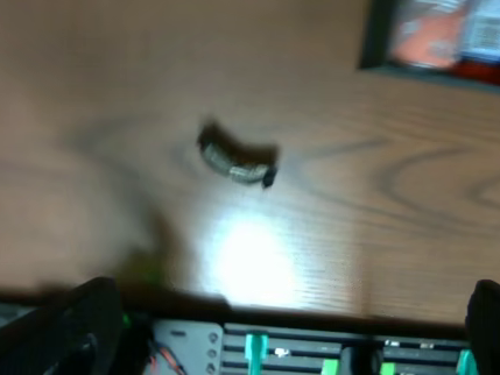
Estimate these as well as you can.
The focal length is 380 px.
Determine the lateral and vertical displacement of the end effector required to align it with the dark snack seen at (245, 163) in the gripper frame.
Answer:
45 mm left, 91 mm down.
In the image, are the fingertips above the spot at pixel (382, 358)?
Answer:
Yes.
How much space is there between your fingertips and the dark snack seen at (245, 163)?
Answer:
285 mm.
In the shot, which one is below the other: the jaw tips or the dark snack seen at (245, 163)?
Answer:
The jaw tips.
